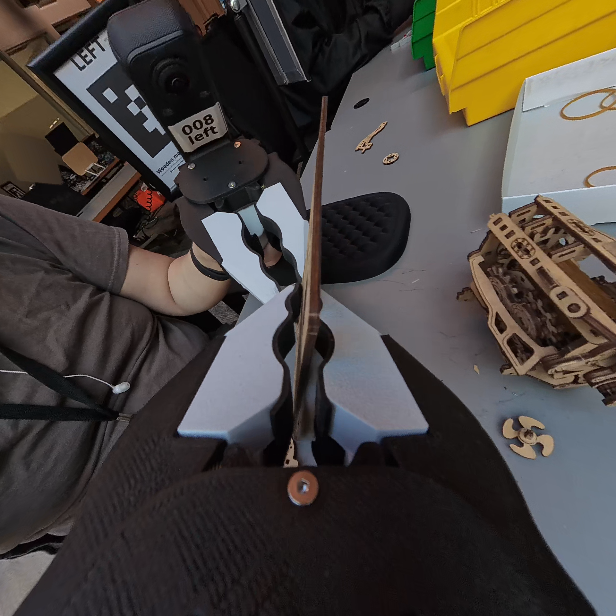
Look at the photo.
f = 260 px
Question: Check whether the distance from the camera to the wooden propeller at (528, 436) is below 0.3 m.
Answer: yes

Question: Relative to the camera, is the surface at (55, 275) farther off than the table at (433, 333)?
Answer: yes

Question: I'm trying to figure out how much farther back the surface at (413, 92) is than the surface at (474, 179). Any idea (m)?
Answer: around 0.178 m

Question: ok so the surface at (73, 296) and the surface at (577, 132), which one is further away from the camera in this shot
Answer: the surface at (73, 296)

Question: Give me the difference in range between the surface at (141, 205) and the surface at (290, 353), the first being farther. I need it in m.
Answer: around 2.816 m

